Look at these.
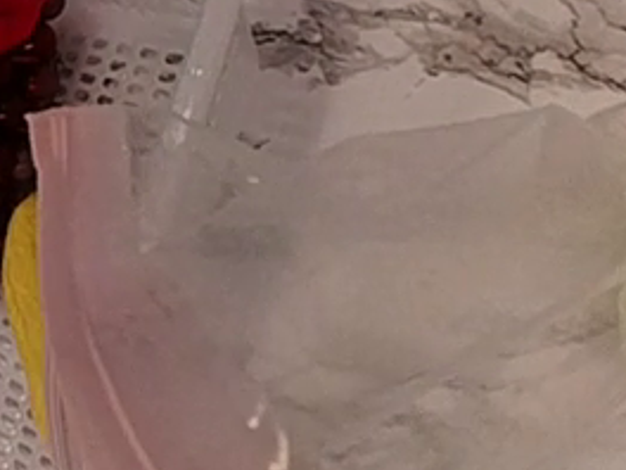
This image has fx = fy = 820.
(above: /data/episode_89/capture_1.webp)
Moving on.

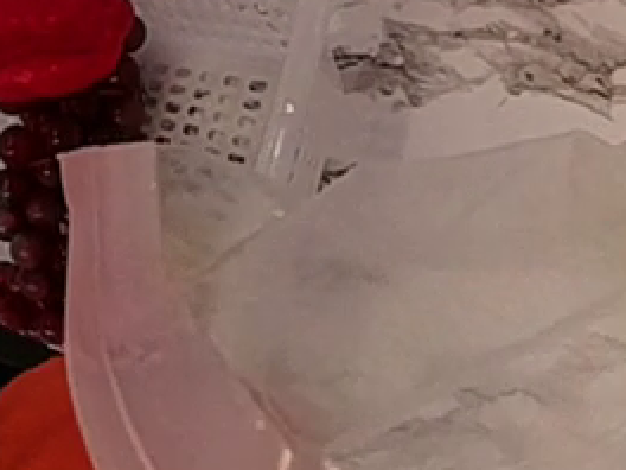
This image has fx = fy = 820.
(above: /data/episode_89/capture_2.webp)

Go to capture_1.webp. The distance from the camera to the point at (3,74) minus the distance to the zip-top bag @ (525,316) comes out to 57 millimetres.
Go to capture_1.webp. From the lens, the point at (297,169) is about 360 millimetres away.
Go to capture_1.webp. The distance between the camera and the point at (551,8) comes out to 333 millimetres.
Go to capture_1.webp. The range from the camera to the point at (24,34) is 351 millimetres.
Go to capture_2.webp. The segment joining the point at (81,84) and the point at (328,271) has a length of 145 millimetres.
